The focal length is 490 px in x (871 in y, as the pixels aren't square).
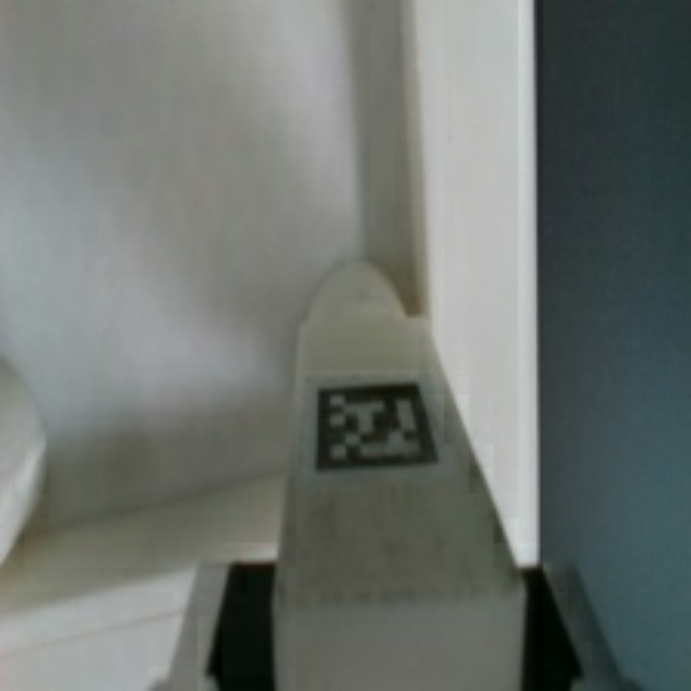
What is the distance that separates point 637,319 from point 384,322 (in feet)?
0.333

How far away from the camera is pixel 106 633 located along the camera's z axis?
137 mm

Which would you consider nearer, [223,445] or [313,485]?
[313,485]

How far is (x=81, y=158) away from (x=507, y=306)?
121 millimetres

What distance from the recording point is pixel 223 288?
0.489ft

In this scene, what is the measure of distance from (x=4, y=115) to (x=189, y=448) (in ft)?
0.245

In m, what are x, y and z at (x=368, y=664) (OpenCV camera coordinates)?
(0.002, 0.023, 0.062)

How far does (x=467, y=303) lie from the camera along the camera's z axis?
0.126m

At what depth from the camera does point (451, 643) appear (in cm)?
6.2

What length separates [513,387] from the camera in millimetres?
130

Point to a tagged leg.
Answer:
(374, 464)

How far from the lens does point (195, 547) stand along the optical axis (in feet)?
0.463

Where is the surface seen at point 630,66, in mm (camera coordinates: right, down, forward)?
(84, -46, 146)

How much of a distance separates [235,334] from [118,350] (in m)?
0.036

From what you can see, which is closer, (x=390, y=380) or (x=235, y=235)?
(x=390, y=380)

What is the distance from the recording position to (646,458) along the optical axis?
169 mm

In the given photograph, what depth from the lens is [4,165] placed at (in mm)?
140

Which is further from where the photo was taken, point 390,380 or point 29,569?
point 29,569
